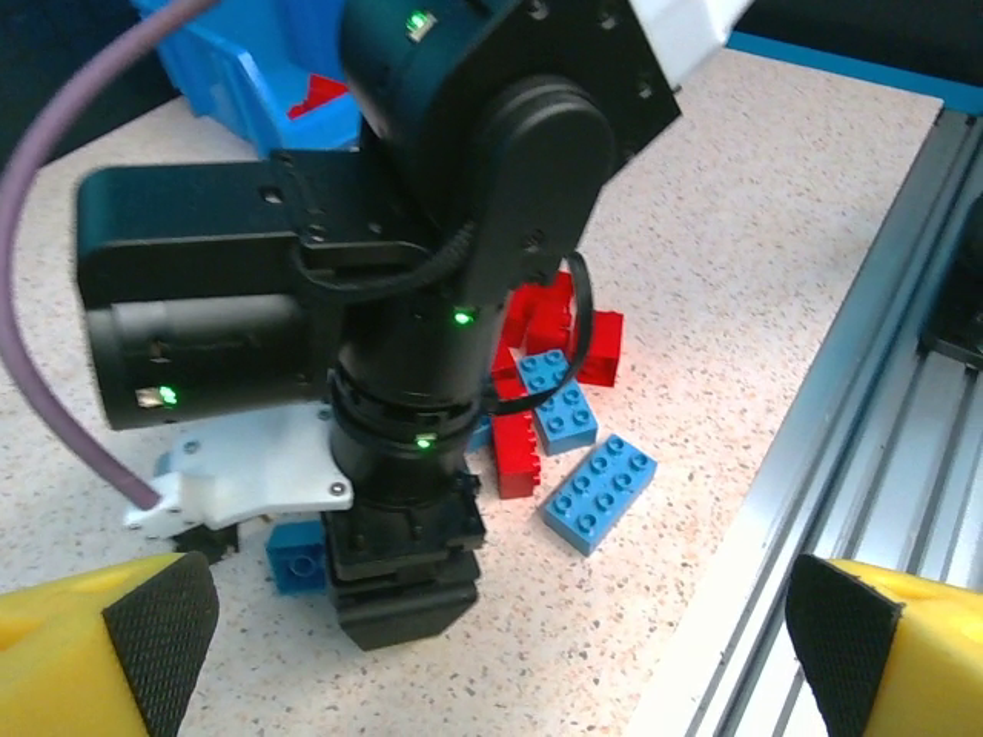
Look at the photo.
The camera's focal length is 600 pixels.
How far is the flat blue lego located at (599, 490) from me, looking through this camera in metres? Maybe 0.329m.
Which way must you shift to be aligned with the flat blue lego located at (599, 490): left or right? Going by the photo, right.
